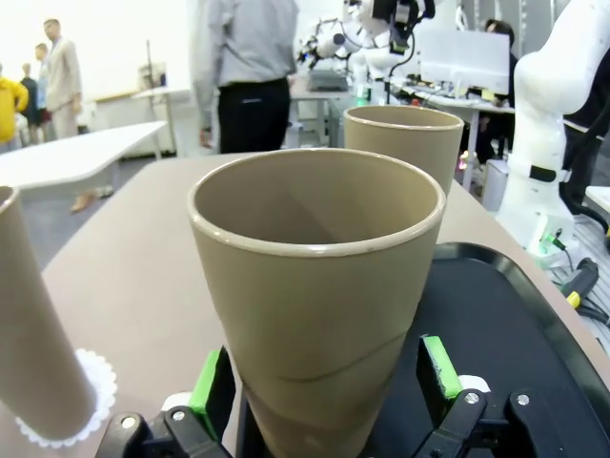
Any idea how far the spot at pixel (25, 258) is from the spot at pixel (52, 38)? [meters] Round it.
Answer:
3.33 m
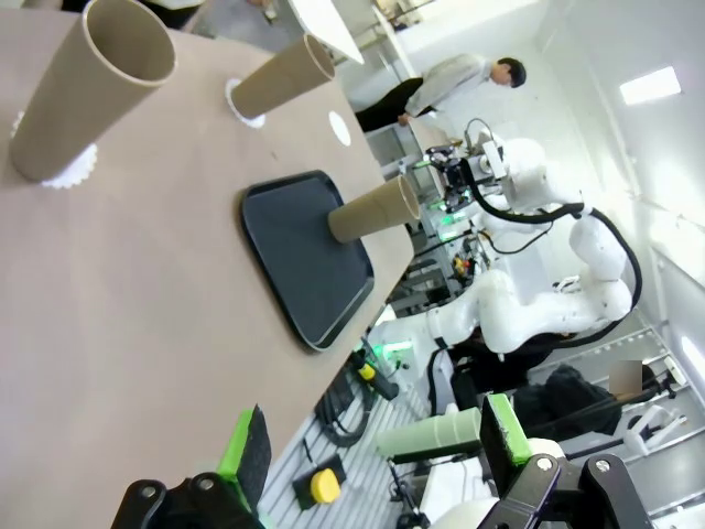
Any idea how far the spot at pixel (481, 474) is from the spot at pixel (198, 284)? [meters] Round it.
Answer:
1.41 m
